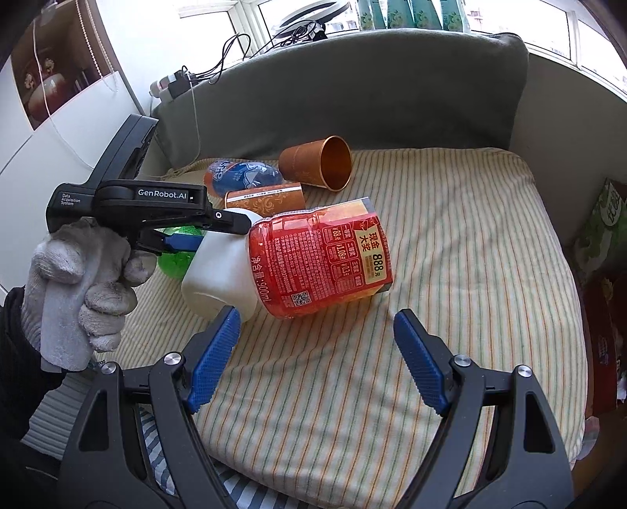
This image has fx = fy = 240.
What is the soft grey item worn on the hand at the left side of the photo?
A glove.
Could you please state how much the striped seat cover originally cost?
The original cost of the seat cover cannot be determined from the photo.
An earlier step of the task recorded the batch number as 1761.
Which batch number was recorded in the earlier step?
The recorded batch number was 1761.
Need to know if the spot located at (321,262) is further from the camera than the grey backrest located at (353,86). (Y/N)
N
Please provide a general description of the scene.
Several containers are gathered on a striped seat in front of a grey backrest, with windows behind it. A gloved hand at the left holds a black device over the items, and black gripper jaws with blue pads are visible in the foreground.
